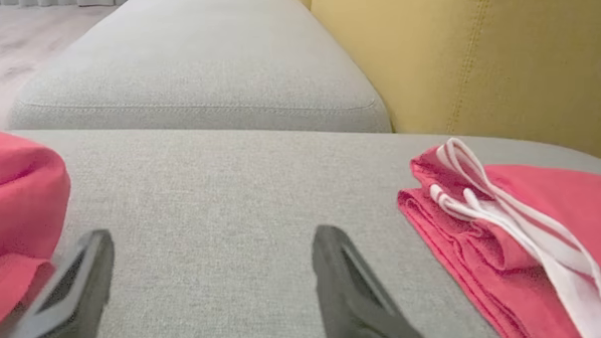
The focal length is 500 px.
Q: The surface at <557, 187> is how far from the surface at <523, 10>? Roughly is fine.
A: 0.32 metres
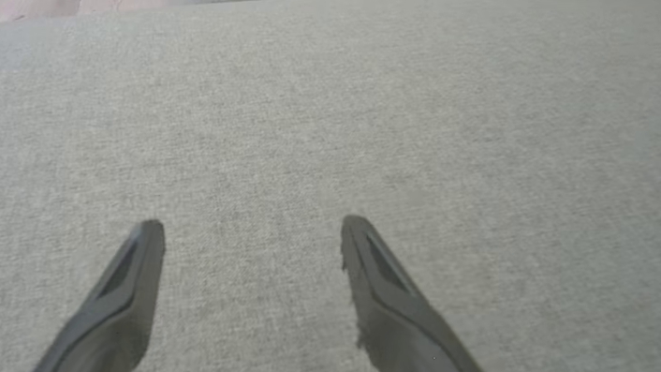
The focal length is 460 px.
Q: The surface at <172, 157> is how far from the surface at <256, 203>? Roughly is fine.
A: 0.04 metres
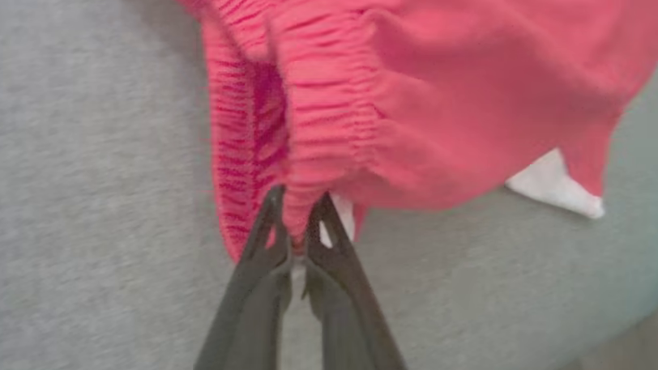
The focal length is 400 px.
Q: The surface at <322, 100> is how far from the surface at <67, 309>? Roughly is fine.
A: 0.11 metres
